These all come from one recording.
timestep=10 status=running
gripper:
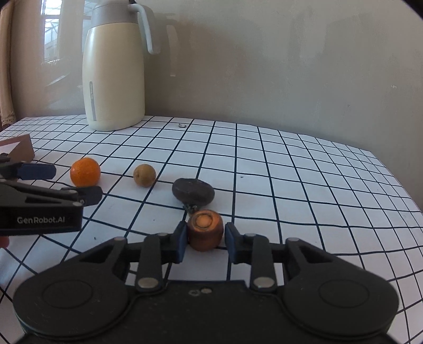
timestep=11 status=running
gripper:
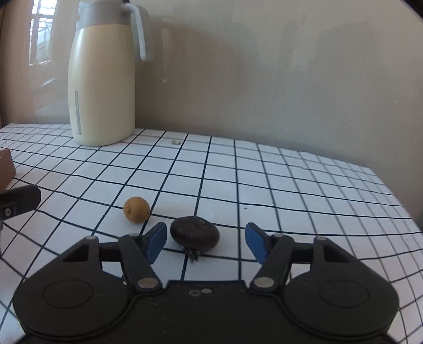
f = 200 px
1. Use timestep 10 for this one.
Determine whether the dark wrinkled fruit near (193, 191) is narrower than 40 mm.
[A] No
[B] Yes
[B]
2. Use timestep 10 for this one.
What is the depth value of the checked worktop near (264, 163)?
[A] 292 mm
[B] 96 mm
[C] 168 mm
[A]
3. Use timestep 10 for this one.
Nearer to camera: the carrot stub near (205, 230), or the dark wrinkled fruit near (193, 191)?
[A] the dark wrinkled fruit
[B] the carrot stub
[B]
